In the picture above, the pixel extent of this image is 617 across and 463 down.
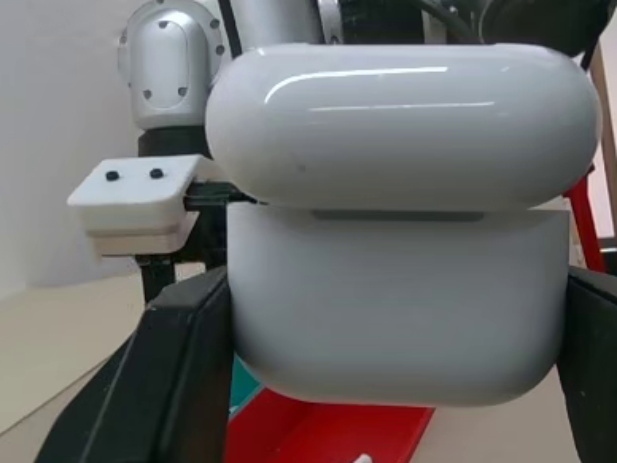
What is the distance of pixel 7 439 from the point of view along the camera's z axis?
15.93 inches

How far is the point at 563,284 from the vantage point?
0.087 metres

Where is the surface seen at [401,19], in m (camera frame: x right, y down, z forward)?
(0.045, -0.102, 0.302)

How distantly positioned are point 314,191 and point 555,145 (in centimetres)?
3.0

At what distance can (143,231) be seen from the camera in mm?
237

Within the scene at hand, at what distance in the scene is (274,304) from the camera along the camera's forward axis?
8.9cm

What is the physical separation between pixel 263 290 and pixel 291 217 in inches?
0.45

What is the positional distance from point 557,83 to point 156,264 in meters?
0.206

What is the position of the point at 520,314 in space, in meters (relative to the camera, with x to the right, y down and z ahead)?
(0.029, 0.011, 0.084)

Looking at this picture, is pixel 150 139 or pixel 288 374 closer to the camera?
pixel 288 374

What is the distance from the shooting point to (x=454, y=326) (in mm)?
86

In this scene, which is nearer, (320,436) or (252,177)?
(252,177)

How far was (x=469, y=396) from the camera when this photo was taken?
0.285 feet

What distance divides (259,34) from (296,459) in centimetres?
20.0

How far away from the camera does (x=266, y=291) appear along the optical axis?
0.089 m

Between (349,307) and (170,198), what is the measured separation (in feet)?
0.510

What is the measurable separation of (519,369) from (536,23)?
0.251 metres

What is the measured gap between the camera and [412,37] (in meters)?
0.308

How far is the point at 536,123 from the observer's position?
0.072 m

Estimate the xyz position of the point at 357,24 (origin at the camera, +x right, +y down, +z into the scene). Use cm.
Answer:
(2.4, -10.0, 30.4)

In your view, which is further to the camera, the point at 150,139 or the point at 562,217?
the point at 150,139
